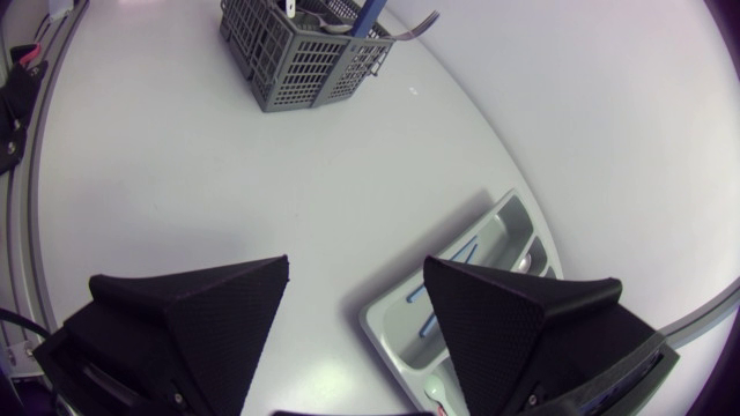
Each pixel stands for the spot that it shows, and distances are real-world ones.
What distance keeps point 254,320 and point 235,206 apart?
16.5 cm

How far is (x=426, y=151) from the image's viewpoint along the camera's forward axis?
0.410 metres

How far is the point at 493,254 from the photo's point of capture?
14.84 inches

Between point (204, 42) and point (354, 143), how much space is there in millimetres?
277

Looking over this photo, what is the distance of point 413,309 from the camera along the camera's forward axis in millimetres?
263

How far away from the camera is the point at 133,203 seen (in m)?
0.169

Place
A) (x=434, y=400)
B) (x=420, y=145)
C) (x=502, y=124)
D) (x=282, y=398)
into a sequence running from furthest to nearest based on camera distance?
1. (x=502, y=124)
2. (x=420, y=145)
3. (x=434, y=400)
4. (x=282, y=398)

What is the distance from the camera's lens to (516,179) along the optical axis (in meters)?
0.570

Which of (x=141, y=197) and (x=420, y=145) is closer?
(x=141, y=197)

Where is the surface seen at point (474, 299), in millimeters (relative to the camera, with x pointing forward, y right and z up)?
(72, 36, -33)

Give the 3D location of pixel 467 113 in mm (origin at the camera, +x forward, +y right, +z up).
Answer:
(587, 266, 199)

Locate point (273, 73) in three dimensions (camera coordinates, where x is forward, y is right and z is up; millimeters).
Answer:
(234, -86, 122)

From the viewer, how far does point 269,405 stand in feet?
0.505

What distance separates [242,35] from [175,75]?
99 millimetres

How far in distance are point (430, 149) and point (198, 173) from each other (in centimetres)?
34.3

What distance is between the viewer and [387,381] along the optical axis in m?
0.210

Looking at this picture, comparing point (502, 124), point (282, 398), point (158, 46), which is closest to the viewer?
point (282, 398)

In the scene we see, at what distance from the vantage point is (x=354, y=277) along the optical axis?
0.250 m

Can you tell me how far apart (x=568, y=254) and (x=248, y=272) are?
0.807 m

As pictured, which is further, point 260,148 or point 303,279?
point 260,148

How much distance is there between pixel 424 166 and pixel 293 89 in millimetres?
222

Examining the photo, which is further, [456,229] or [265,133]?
[456,229]

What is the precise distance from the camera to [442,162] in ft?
1.379
